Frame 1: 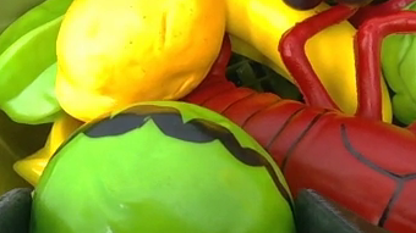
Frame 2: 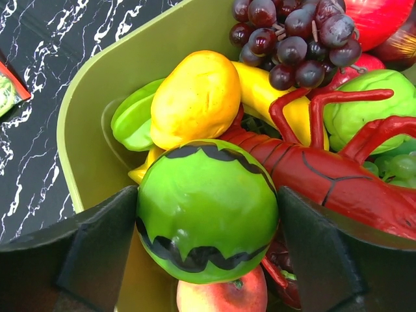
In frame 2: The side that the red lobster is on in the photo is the right.
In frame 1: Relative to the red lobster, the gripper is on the left.
